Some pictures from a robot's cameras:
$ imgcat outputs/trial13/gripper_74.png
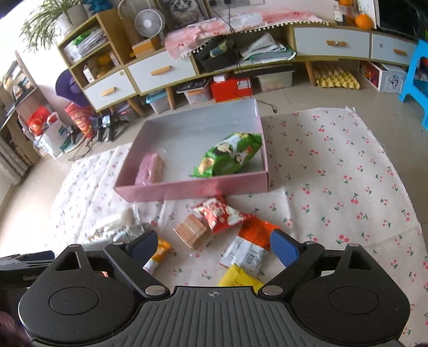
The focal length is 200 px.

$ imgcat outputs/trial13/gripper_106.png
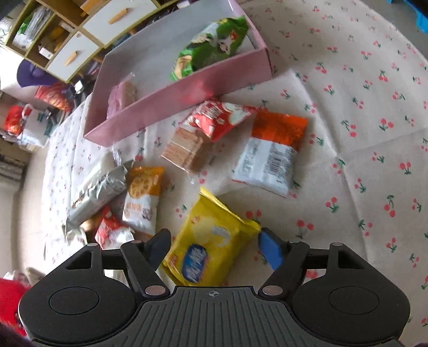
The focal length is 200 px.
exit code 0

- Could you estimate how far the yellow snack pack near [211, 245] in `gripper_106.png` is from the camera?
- around 13.3 centimetres
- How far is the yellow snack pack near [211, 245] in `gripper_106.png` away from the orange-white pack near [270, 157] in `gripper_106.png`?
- around 8.6 centimetres
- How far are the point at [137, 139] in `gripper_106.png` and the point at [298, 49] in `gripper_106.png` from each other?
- around 23.4 centimetres
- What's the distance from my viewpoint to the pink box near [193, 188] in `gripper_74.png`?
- around 29.3 centimetres
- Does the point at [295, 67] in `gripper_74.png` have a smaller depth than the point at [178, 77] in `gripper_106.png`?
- nope
